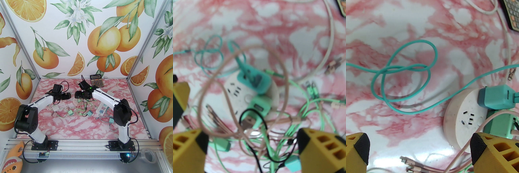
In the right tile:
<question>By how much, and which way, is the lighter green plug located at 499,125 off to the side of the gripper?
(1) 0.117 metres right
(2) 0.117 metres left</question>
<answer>(1) 0.117 metres right</answer>
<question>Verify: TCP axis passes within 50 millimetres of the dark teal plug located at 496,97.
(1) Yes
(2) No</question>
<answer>(2) No</answer>
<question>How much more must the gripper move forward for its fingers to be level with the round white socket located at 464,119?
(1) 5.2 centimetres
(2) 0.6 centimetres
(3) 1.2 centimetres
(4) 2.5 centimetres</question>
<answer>(1) 5.2 centimetres</answer>
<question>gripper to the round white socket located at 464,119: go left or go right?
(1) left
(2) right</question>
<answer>(2) right</answer>
